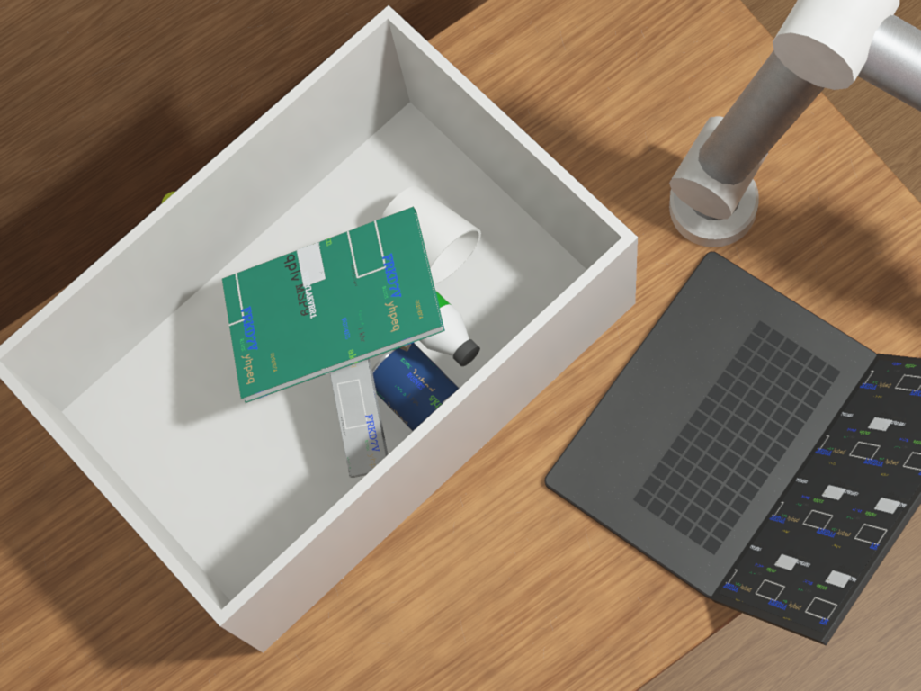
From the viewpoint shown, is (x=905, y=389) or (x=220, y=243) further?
(x=220, y=243)

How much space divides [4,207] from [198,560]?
32.31 inches

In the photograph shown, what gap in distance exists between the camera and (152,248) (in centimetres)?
189.0

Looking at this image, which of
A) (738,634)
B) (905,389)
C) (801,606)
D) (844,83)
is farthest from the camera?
(738,634)

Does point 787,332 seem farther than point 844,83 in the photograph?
Yes

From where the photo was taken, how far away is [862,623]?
262.9 cm

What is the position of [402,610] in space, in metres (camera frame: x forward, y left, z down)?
(1.919, 0.067, 0.304)

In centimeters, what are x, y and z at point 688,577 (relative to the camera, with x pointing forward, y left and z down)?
(189.0, -25.8, 26.2)

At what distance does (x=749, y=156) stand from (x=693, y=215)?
0.226 metres

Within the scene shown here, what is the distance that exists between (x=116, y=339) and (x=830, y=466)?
845mm

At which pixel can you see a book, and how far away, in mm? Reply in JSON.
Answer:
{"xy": [331, 305], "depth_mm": 1874}

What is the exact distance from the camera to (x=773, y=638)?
263.3 cm

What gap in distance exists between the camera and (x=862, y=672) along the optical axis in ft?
8.550

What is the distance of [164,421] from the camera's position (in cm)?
200.9

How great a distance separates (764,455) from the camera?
6.312 ft

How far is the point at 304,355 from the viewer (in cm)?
185.5

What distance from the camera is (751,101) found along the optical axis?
65.67 inches

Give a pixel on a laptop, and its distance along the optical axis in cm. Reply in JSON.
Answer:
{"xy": [754, 453], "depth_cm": 192.5}

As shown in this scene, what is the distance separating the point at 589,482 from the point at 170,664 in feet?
1.726
